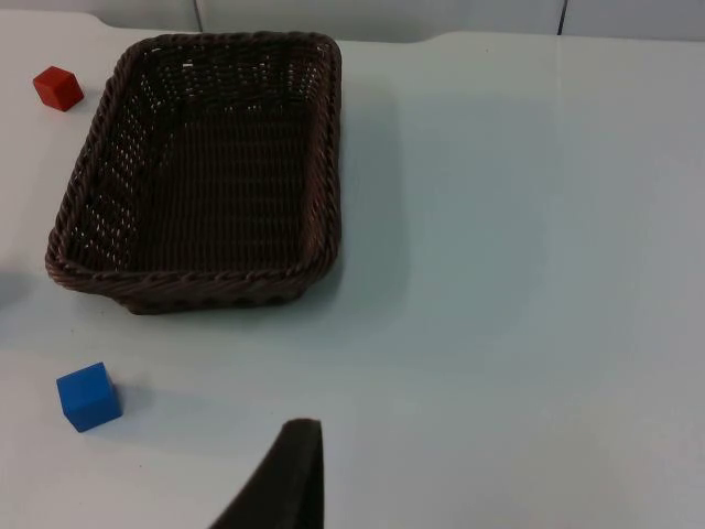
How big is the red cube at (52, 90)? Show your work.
Real span: about 3.9 cm
Edges: (39, 98), (76, 79)
Span in the image = sqrt((76 - 39)^2 + (98 - 79)^2) = 42 px
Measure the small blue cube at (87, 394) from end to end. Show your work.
Real span: about 3.7 cm
Edges: (77, 370), (99, 424)
Span in the image = sqrt((99 - 77)^2 + (424 - 370)^2) = 58 px
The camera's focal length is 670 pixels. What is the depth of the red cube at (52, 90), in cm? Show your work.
Depth = focal length * real span / span in the image = 670 * 3.9 / 42 = 62.2 cm
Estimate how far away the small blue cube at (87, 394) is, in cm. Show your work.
Depth = focal length * real span / span in the image = 670 * 3.7 / 58 = 42.7 cm
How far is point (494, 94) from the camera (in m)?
0.65
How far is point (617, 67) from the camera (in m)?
0.67
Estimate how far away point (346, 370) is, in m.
0.45
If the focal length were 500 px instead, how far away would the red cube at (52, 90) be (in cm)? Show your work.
Depth = focal length * real span / span in the image = 500 * 3.9 / 42 = 46.4 cm
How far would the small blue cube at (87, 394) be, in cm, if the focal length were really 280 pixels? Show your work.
Depth = focal length * real span / span in the image = 280 * 3.7 / 58 = 17.9 cm
